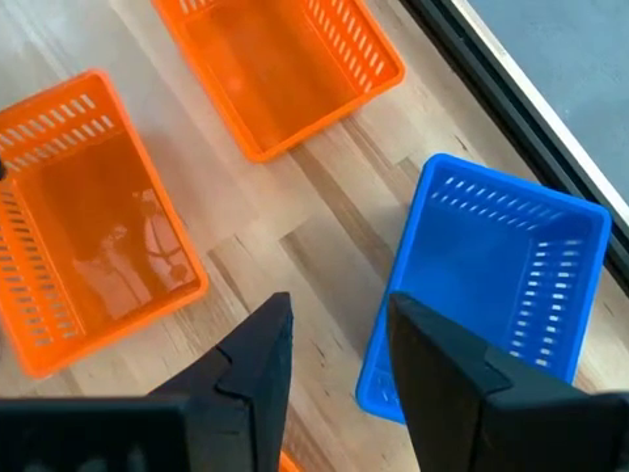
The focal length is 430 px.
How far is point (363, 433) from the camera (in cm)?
29.1
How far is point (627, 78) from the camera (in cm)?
118.9
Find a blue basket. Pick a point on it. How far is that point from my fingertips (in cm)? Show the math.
Where the fingertips would meet: pixel (341, 310), depth ~ 10.9 cm
Blue basket: pixel (492, 289), depth ~ 30.1 cm
Ahead = object depth - fingertip depth = 30.1 - 10.9 = 19.2 cm
Right of the fingertips ~ 12.6 cm
Down from the fingertips ~ 1.8 cm
Total distance = sqrt(ahead**2 + right**2 + down**2) = sqrt(19.2**2 + 12.6**2 + 1.8**2) = 23.0 cm
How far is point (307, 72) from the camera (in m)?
0.318
